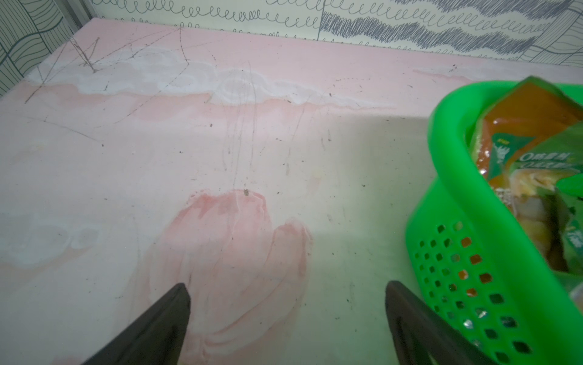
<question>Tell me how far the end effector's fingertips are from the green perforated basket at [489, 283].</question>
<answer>8.9 cm away.</answer>
